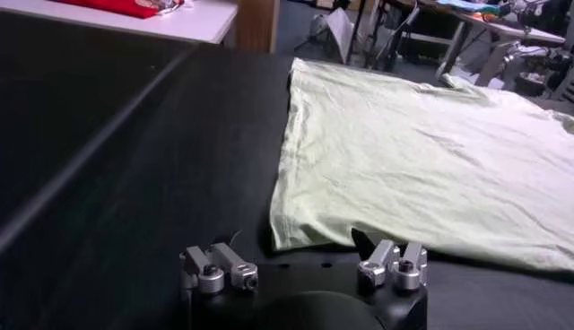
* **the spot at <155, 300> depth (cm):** 19.2
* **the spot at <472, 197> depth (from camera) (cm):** 31.3
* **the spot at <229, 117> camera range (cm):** 38.9
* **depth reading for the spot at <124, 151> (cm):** 30.2
